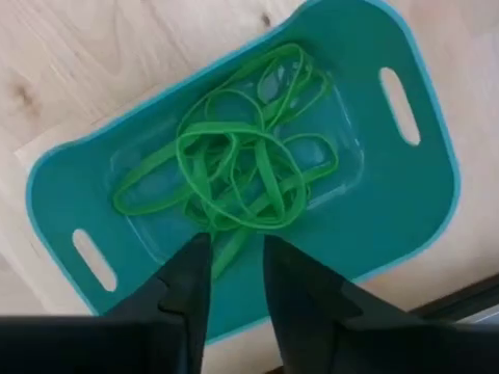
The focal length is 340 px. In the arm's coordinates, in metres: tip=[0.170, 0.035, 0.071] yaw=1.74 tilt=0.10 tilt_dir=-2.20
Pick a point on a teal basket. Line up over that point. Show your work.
Teal basket: at (394, 224)
Spot straight below the gripper: (237, 189)
Gap right in the image ≈ 0.067 m
Gap up in the image ≈ -0.006 m
Image right, in the arm's axes = (cos(yaw), sin(yaw)) = (cos(1.74), sin(1.74)) = (-0.168, 0.986)
Image up, in the arm's axes = (-sin(yaw), cos(yaw)) = (-0.986, -0.168)
Move = gap right × image right + gap up × image up = 0.067 × (-0.168, 0.986) + (-0.006) × (-0.986, -0.168) = (-0.005, 0.067) m
Target = tip + move = (0.170, 0.035) + (-0.005, 0.067) = (0.165, 0.102) m
Length of the move = √((-0.005)² + 0.067²) = 0.067 m
Already lined up (within 0.02 m)? 0.067 ≥ 0.02, so no
